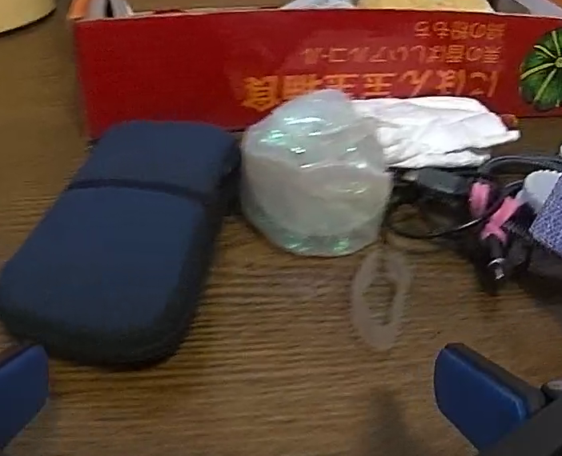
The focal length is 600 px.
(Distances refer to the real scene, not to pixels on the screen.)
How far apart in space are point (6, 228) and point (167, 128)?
0.089 meters

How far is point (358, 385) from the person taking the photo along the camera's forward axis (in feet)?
0.634

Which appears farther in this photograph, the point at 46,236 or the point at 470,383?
the point at 46,236

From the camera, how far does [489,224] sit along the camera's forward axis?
244 mm

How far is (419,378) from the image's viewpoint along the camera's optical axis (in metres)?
0.196

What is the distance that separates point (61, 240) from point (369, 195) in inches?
4.61

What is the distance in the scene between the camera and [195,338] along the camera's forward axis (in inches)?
8.16

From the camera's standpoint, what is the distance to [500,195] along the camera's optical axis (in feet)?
0.821

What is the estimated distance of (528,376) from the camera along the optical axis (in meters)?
0.196

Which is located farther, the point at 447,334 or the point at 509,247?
the point at 509,247

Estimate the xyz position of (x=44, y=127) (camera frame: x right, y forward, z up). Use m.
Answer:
(-0.141, 0.333, 0.060)

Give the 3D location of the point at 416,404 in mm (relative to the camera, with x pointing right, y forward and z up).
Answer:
(45, 187, -58)

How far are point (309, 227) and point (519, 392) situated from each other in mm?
136

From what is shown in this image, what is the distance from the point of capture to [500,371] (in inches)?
4.71

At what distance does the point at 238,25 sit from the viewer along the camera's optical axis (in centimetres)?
28.6

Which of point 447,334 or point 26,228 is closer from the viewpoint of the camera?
point 447,334

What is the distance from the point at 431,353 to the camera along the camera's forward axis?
20.5 centimetres

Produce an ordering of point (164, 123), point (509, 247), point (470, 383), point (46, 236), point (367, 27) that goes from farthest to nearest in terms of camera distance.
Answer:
1. point (367, 27)
2. point (164, 123)
3. point (509, 247)
4. point (46, 236)
5. point (470, 383)

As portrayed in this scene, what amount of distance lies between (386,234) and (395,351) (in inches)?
2.64

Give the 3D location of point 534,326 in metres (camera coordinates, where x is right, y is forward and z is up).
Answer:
(0.100, 0.217, -0.039)

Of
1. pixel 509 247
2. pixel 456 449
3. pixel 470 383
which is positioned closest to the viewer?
pixel 470 383

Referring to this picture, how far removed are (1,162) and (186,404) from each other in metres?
0.191

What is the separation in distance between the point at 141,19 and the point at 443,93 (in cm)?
17.8
